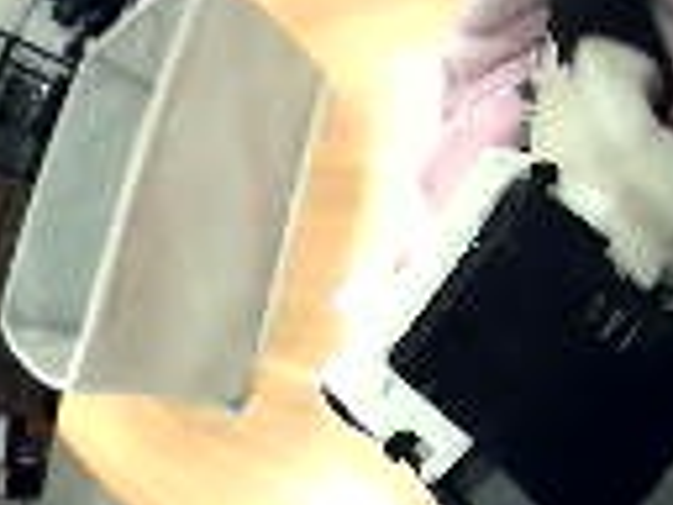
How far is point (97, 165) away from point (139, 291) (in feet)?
0.889

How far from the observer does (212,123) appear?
27.2 cm

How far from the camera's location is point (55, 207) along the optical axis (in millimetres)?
369

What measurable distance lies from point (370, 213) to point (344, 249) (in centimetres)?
3.5

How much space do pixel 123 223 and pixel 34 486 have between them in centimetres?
287.8

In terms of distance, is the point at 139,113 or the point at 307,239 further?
the point at 139,113

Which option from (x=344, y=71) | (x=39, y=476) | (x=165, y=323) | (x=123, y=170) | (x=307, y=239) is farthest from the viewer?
(x=39, y=476)

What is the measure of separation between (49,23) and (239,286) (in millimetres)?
3248

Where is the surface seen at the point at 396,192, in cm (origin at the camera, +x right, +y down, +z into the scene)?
(4.7, -4.6, 31.4)

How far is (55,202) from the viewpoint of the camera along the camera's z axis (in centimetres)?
36.9

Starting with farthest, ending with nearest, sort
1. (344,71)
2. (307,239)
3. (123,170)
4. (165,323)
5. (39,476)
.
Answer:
1. (39,476)
2. (123,170)
3. (344,71)
4. (307,239)
5. (165,323)

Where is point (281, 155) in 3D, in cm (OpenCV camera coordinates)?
(-4.4, -8.3, 33.6)

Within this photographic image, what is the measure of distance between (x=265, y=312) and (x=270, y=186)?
10.6cm

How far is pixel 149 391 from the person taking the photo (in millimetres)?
240

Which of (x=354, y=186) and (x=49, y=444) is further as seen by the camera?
(x=49, y=444)

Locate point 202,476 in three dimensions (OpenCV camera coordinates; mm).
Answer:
(-115, 206, 318)

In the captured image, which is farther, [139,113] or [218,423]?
[139,113]

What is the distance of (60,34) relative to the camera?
91.01 inches

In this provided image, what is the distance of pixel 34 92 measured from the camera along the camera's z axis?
6.813ft

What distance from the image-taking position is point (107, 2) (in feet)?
7.053

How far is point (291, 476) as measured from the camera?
27.7cm

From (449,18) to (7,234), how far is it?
2309 millimetres

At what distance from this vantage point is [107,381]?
0.697 ft
